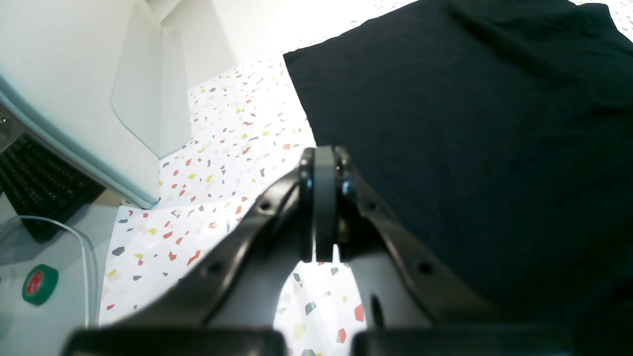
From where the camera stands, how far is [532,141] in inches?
10.97

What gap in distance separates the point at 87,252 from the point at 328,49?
0.486m

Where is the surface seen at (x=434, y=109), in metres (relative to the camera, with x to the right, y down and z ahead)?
(0.143, -0.090, 0.339)

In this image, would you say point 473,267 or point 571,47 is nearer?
point 473,267

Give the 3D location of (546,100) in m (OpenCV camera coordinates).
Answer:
(0.254, -0.091, 0.301)

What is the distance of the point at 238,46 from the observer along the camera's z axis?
23.47 inches

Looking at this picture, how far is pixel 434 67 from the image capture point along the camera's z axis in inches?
14.92

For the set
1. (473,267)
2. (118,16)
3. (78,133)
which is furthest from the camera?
(118,16)

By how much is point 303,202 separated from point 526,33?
44.2 cm

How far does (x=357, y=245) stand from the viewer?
0.307 feet

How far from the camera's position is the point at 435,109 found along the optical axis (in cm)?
33.8

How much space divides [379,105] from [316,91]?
4.30 inches

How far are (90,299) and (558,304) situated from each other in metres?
0.469

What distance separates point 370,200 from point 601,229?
25.4cm

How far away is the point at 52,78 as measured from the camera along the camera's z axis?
0.924 feet

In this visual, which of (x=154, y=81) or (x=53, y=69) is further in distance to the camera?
(x=154, y=81)

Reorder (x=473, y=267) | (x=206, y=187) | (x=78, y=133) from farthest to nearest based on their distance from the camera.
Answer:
(x=206, y=187)
(x=78, y=133)
(x=473, y=267)

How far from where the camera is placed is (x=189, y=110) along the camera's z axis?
0.496 meters

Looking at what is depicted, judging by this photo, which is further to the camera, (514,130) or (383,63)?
(383,63)

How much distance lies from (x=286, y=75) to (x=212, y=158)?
197 millimetres

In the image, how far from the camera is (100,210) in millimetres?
396

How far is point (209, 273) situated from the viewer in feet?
0.202

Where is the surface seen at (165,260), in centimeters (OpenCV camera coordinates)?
(-18.9, 9.6, 32.3)
